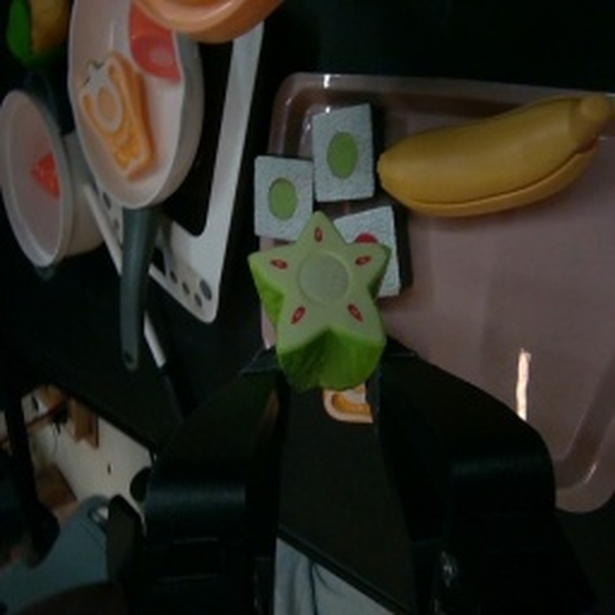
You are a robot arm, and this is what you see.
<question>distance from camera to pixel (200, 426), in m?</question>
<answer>0.086</answer>
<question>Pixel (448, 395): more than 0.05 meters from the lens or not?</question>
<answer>yes</answer>
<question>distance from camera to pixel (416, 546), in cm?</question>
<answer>10.1</answer>
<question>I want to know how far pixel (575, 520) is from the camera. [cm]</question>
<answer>21.8</answer>
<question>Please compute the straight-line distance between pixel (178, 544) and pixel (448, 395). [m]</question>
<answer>0.065</answer>
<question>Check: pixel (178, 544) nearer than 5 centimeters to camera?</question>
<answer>no</answer>
